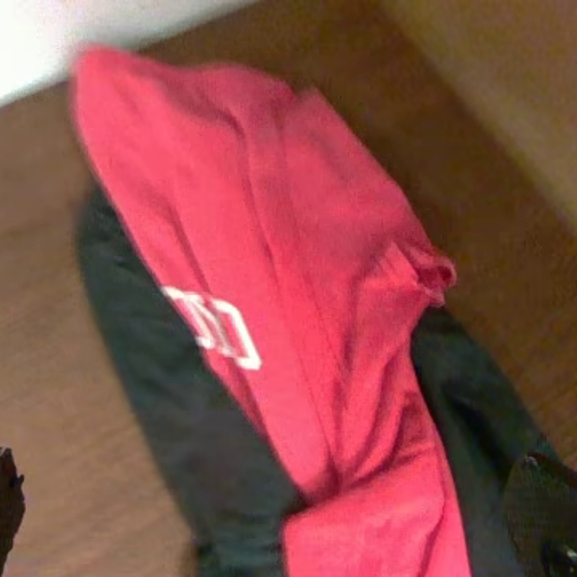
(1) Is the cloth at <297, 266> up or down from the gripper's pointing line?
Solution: Down.
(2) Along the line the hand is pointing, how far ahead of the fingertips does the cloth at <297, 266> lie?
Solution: 207 millimetres.
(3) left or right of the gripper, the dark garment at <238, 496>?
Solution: Left.
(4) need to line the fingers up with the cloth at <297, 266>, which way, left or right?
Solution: Right.
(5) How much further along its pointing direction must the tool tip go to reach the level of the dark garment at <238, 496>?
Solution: 131 millimetres.
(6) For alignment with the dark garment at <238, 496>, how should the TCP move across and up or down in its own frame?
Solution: 14 millimetres left, 142 millimetres down.
